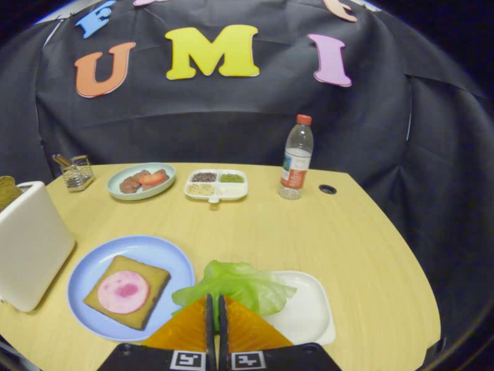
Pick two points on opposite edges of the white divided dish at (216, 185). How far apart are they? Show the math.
Actual size ~ 16.6 cm
Edge pixels: (184, 186), (247, 186)
Apparent size = 247 - 184 = 63 px
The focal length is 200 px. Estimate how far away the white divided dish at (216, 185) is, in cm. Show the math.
Depth = focal length * actual size / apparent size = 200 * 16.6 / 63 = 52.7 cm
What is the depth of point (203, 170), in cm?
59.5
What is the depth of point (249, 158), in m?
0.778
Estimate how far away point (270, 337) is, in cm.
8.1
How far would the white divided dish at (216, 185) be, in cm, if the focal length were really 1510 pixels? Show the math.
Depth = focal length * actual size / apparent size = 1510 * 16.6 / 63 = 397.9 cm
